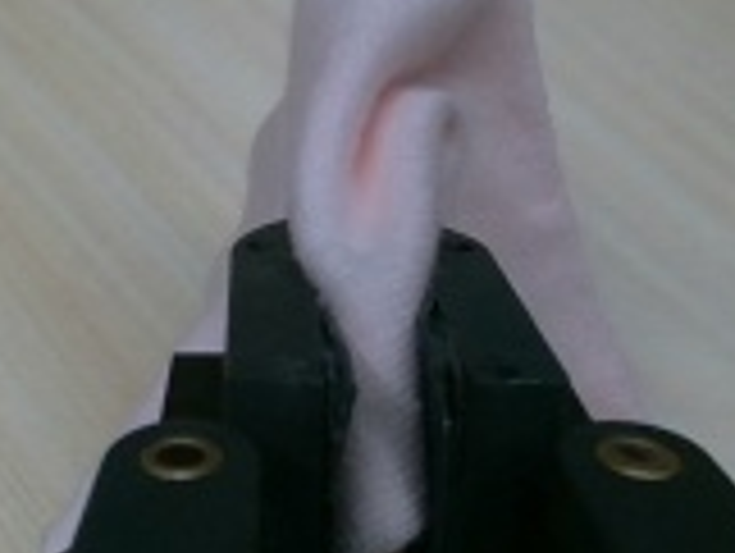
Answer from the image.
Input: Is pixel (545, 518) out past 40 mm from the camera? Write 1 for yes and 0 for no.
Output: 1
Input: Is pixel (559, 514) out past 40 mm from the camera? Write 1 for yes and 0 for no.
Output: 1
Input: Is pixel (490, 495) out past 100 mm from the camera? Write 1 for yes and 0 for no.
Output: 0
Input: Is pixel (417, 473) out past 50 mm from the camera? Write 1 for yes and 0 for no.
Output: 1
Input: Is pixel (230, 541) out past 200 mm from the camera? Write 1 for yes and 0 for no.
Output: 0
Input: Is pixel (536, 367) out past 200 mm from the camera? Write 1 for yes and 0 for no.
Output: 0
